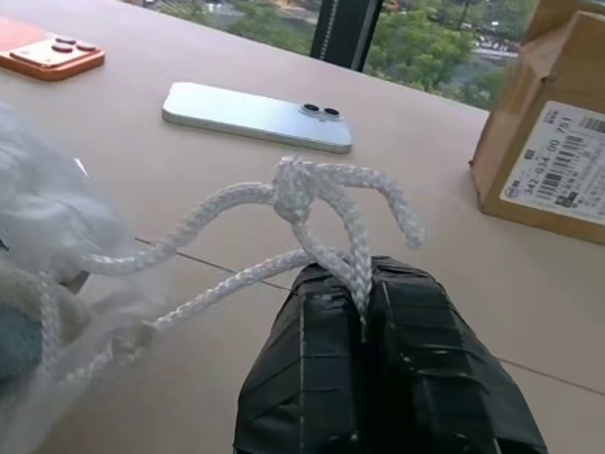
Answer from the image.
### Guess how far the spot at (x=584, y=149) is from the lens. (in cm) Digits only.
33.4

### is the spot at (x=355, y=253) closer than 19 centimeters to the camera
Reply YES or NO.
YES

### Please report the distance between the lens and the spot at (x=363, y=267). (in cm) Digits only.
8.0

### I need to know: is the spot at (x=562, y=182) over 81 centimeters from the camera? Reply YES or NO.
NO

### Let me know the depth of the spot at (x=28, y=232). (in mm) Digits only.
106

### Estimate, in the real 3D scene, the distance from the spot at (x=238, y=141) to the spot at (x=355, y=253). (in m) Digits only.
0.296

